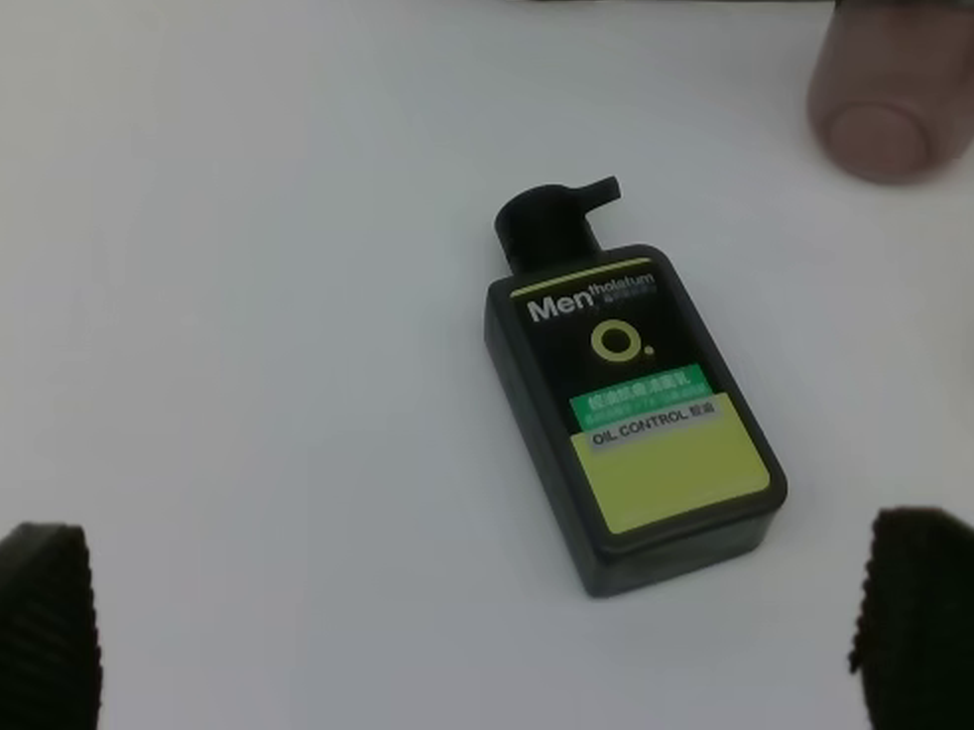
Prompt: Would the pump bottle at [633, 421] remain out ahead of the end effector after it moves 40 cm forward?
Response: no

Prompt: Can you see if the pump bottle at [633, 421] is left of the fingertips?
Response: no

